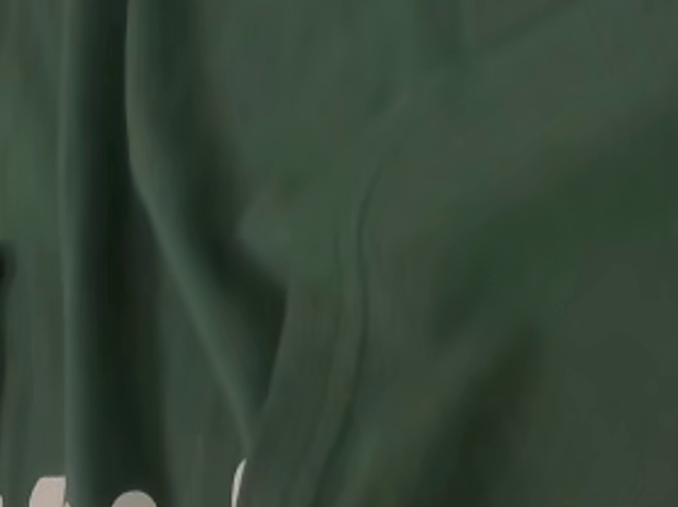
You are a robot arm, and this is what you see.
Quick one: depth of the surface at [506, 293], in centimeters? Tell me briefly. From the viewpoint of this photo, the surface at [506, 293] is 28.2 centimeters away.
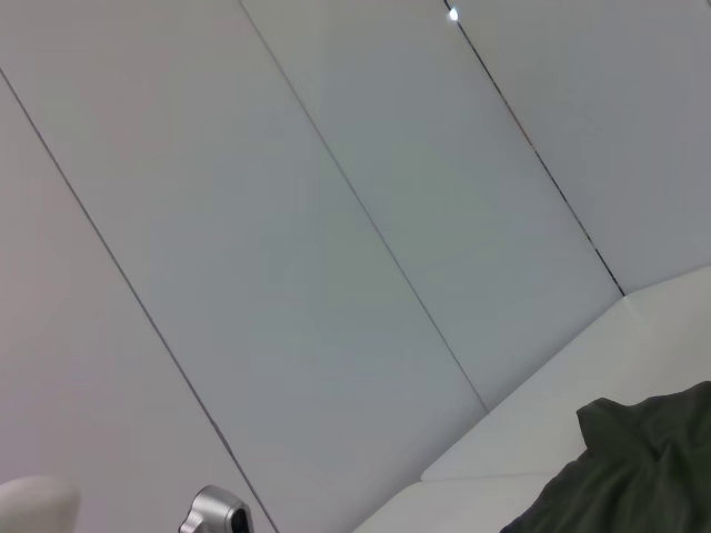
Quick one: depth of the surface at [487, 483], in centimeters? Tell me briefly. From the viewpoint of this photo, the surface at [487, 483] is 80.2 centimeters away.
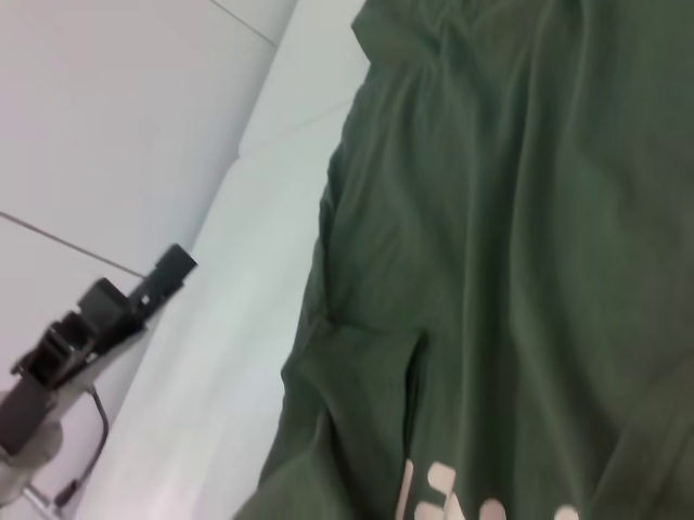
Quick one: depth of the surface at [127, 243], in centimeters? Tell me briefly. From the viewpoint of this photo, the surface at [127, 243] is 85.2 centimeters away.
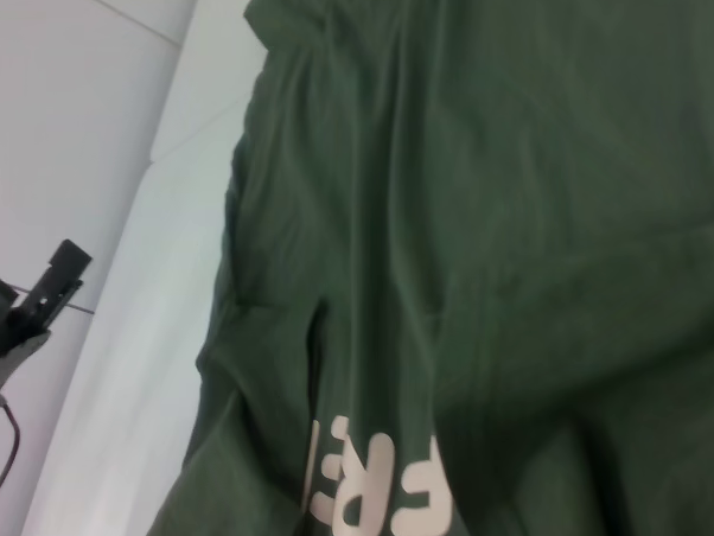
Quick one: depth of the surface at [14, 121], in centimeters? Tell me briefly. From the viewpoint of this photo, the surface at [14, 121] is 88.3 centimeters away.
